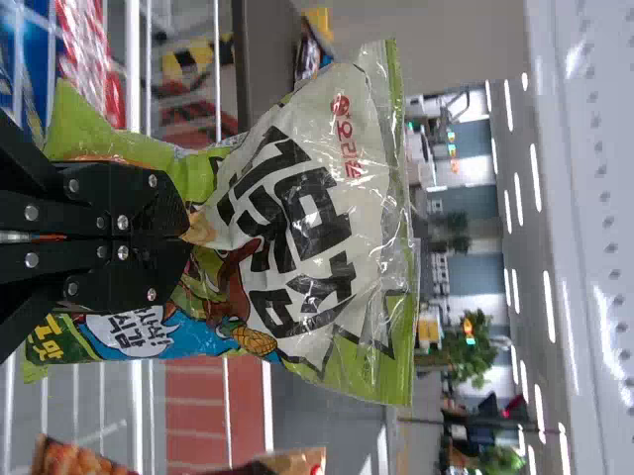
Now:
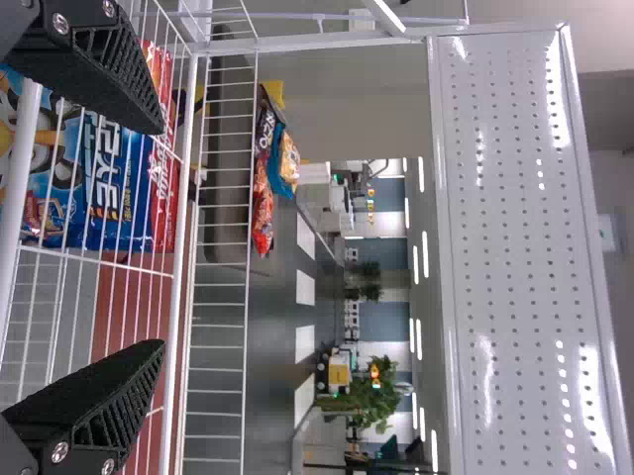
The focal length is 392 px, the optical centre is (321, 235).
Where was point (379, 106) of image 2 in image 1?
[447, 16]
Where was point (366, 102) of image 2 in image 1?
[429, 14]
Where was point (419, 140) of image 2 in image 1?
[502, 54]
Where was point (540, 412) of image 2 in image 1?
out of view
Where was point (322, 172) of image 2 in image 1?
hidden
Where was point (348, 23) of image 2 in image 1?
out of view
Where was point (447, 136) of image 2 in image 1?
out of view
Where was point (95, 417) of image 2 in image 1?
on the gripper
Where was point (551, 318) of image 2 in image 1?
out of view
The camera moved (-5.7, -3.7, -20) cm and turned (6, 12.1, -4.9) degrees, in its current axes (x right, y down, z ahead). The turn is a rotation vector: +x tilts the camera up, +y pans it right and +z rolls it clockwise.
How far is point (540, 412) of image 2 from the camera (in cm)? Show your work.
In image 1: out of view, so can't triangulate
Depth ≈ 42.4 cm
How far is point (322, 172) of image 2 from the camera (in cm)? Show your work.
In image 1: hidden, so can't triangulate
Depth ≈ 257.2 cm
